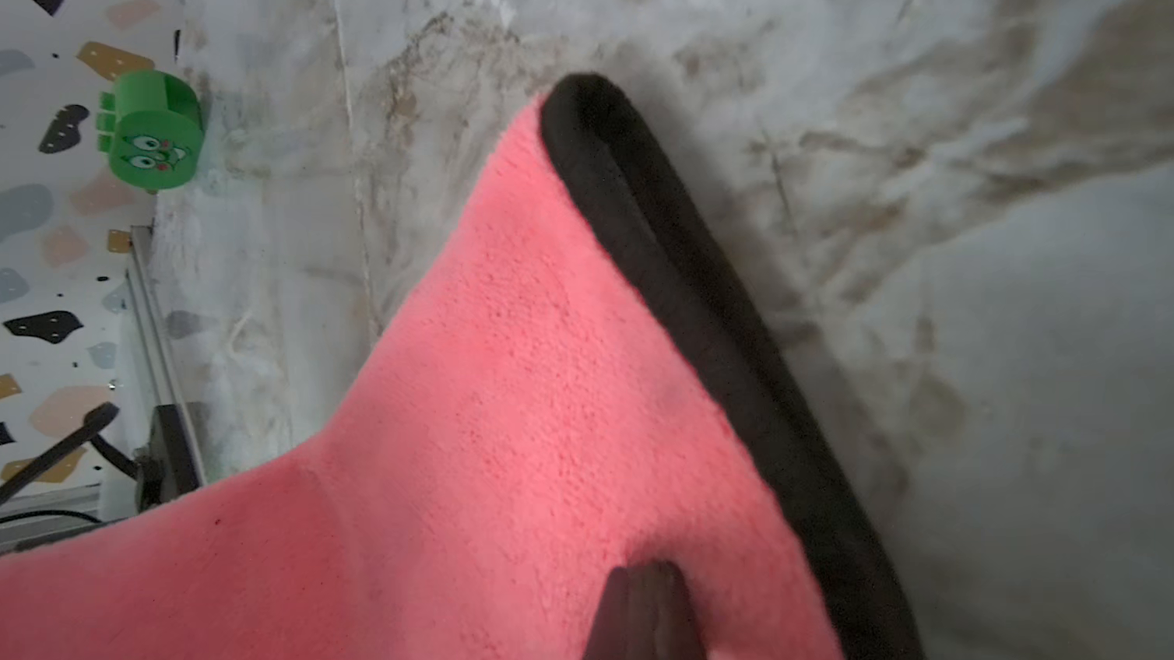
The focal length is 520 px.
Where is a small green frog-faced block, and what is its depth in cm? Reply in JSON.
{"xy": [151, 131], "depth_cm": 30.2}
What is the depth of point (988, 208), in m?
0.069
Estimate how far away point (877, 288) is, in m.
0.078
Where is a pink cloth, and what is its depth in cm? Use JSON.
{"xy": [296, 559], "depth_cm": 13.9}
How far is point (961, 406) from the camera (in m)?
0.071
